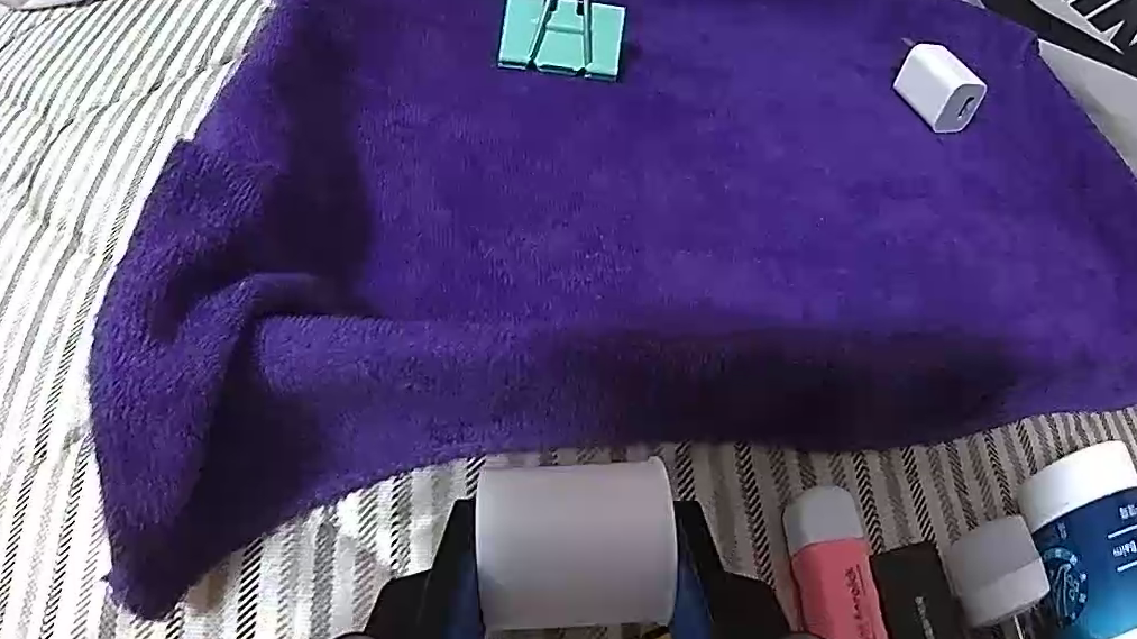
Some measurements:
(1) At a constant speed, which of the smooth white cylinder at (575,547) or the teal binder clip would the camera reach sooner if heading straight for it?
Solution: the smooth white cylinder
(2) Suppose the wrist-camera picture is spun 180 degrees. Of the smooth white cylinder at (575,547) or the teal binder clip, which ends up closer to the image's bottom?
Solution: the teal binder clip
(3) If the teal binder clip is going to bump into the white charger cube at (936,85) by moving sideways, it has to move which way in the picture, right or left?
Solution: right
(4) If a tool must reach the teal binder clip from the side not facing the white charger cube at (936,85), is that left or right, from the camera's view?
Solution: left
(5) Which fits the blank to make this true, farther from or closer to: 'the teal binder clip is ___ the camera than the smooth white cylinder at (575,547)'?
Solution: farther from
